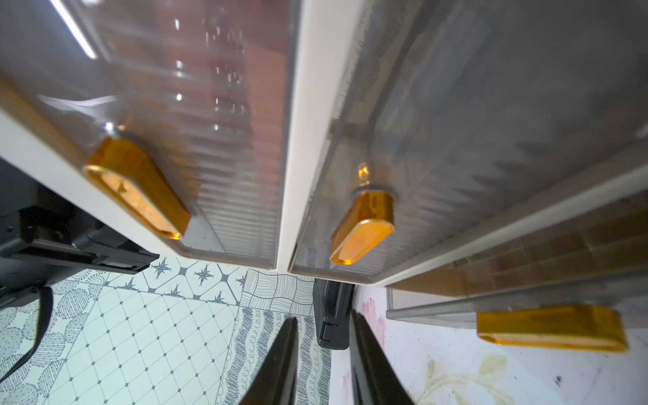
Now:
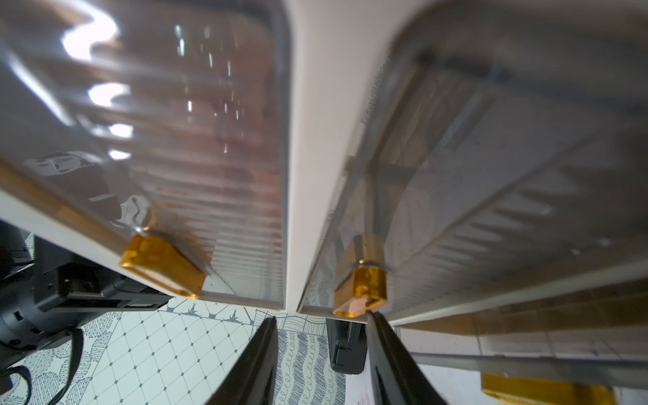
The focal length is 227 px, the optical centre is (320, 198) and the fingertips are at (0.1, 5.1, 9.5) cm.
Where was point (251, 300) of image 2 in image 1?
[241, 258]
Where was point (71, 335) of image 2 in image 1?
[39, 294]
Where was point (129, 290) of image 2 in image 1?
[105, 242]
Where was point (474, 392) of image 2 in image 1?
[461, 350]
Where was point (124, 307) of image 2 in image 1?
[100, 264]
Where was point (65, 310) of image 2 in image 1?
[31, 261]
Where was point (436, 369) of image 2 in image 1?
[423, 330]
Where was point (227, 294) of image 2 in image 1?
[215, 252]
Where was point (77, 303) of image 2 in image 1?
[44, 253]
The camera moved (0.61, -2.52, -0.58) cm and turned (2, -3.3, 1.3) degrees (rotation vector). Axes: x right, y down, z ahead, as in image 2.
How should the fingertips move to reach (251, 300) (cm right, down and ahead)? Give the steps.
Match in image 1: (241, 258)
Lens distortion: small, but non-square pixels can throw off triangulation
Depth by eye ≈ 15.2 cm
Right of the camera ≈ -4.6 cm
Down from the camera ≈ 6.4 cm
From the fingertips = (right, down, depth) − fingertips = (-4.6, 6.4, 15.2) − (0.1, 5.1, 9.5) = (-4.7, 1.3, 5.7) cm
Between the fingers? no
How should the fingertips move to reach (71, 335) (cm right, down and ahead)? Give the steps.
Match in image 1: (39, 294)
Lens distortion: small, but non-square pixels can throw off triangulation
Depth by eye ≈ 16.7 cm
Right of the camera ≈ -18.3 cm
Down from the camera ≈ 9.5 cm
From the fingertips = (right, down, depth) − fingertips = (-18.3, 9.5, 16.7) − (0.1, 5.1, 9.5) = (-18.4, 4.4, 7.2) cm
Between the fingers? no
